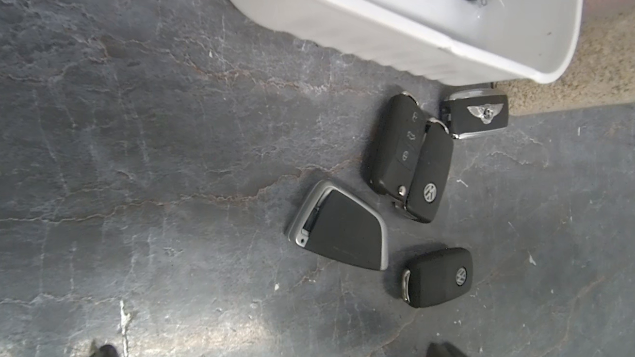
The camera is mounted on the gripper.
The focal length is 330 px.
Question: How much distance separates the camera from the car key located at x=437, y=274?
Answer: Around 9.2 in.

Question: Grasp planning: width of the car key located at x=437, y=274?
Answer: Around 1.4 in.

